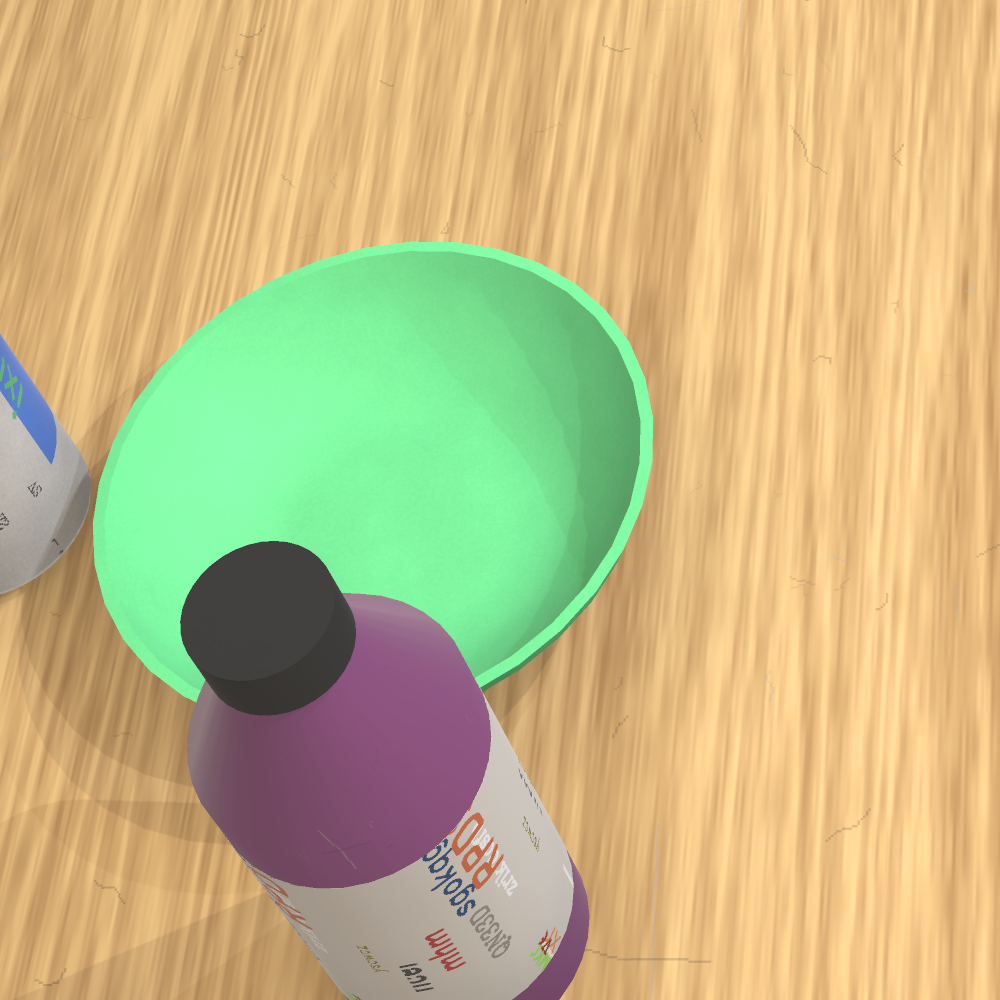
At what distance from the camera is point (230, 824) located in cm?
54.1

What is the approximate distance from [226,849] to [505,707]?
73 millimetres

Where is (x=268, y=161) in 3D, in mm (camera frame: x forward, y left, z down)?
(776, 64, -93)

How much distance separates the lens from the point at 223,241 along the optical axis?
0.764 m

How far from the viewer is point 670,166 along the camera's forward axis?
737 millimetres

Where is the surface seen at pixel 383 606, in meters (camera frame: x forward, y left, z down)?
(0.548, 0.023, 0.021)

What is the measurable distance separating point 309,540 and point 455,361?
5.9 centimetres

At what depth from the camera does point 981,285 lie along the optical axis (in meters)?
0.689

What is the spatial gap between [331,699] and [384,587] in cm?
15.9

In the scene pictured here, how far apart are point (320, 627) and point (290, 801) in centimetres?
3.9

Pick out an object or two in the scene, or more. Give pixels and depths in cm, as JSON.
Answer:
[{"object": "bottle", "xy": [374, 788], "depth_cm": 53.0}]

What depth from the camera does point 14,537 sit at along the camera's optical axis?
69.7cm

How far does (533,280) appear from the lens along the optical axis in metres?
0.689

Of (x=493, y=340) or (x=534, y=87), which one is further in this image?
(x=534, y=87)

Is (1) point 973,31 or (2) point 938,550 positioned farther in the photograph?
(1) point 973,31

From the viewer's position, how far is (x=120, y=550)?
679 mm

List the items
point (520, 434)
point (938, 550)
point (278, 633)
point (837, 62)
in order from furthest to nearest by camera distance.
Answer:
point (837, 62)
point (520, 434)
point (938, 550)
point (278, 633)

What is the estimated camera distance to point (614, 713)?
0.649 meters
